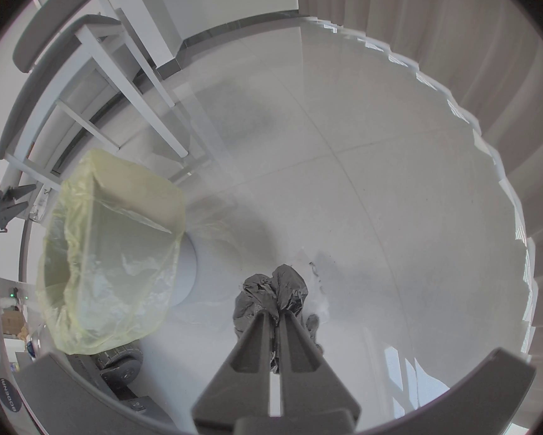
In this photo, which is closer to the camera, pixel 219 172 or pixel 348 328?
pixel 348 328

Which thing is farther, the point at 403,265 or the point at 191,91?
the point at 191,91

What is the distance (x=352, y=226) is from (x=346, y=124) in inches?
11.22

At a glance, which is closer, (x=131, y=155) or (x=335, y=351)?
(x=335, y=351)

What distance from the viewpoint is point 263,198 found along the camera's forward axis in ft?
1.151

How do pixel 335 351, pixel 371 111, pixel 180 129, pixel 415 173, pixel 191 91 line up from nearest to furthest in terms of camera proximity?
pixel 335 351, pixel 415 173, pixel 371 111, pixel 180 129, pixel 191 91

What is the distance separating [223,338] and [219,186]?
333mm

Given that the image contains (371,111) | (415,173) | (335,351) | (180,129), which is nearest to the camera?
(335,351)

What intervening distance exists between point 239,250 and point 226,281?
0.069 meters

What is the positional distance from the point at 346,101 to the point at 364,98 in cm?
7.6

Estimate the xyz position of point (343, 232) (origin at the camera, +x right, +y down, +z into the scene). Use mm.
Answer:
(141, 29, 303)

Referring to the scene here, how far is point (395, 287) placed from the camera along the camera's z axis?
25.2 centimetres

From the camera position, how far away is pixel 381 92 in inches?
16.62

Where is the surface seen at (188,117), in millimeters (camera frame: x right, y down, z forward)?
(-301, -364, 504)

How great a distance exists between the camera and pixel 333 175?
0.344m

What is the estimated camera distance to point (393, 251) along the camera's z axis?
0.900ft

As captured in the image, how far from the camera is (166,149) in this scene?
18.39 inches

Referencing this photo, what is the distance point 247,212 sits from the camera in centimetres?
34.6

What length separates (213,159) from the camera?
0.410m

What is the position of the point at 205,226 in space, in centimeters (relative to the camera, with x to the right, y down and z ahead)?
(-14.8, 1.9, 35.1)

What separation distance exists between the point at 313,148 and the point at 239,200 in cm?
21.4

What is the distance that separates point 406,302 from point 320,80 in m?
0.702

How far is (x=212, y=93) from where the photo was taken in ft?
1.756
